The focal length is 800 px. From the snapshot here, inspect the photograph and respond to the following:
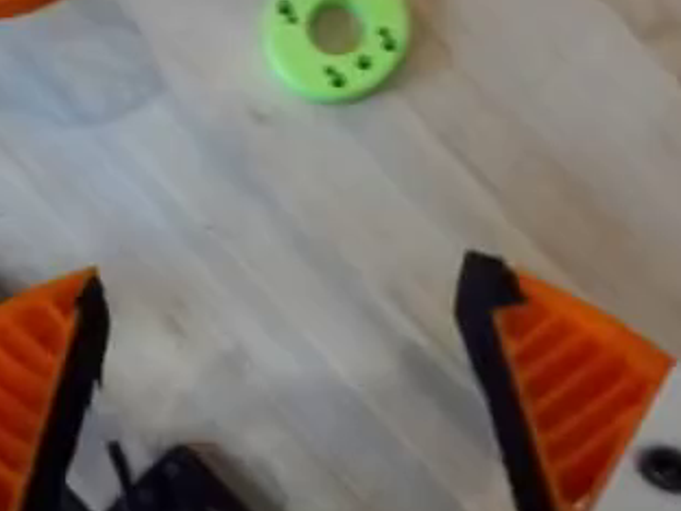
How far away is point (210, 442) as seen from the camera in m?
0.490

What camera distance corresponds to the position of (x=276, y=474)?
1.615ft

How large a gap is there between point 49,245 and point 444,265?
254 mm

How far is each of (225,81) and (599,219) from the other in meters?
0.259

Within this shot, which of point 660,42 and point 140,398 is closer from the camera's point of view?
point 140,398

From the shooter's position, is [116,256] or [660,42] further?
[660,42]

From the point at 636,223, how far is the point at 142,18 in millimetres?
351

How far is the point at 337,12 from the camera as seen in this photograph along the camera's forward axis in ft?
1.720

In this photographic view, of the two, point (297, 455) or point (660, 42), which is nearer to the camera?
point (297, 455)

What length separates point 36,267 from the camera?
49.2 cm

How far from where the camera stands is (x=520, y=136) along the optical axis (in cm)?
54.0

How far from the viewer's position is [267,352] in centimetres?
50.2

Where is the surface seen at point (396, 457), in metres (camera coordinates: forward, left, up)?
(0.502, -0.034, -0.127)

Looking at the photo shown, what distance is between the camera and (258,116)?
1.717ft

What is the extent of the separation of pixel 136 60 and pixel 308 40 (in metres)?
0.114

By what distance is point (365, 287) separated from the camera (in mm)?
515

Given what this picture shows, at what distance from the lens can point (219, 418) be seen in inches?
19.41

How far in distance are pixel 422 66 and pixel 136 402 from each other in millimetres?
287

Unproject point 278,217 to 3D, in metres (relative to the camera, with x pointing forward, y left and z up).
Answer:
(0.515, 0.041, 0.025)

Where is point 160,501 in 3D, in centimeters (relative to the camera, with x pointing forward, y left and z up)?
(46.8, 10.8, -14.8)
